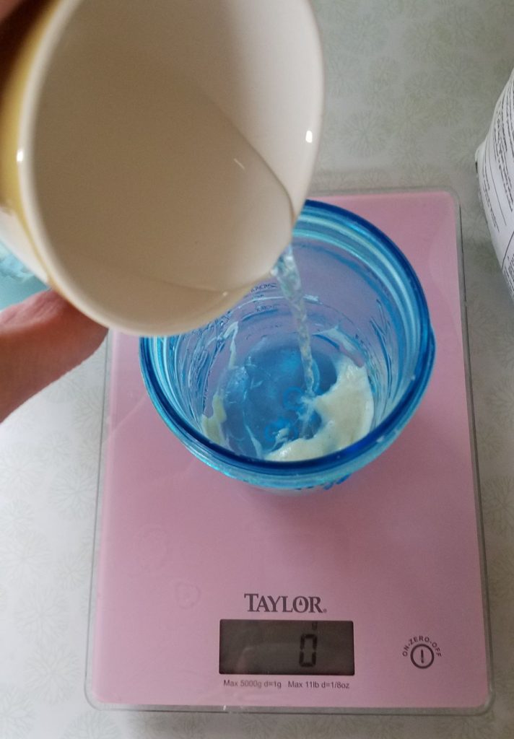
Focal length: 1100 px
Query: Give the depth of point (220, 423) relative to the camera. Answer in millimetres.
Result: 412 mm
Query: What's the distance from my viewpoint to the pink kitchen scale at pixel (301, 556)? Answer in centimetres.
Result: 40.1 cm
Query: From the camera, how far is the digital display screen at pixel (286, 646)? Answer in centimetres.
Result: 39.3 cm
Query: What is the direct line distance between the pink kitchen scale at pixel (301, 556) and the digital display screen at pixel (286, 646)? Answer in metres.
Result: 0.032 m
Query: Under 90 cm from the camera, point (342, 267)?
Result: yes
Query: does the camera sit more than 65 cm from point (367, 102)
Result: no
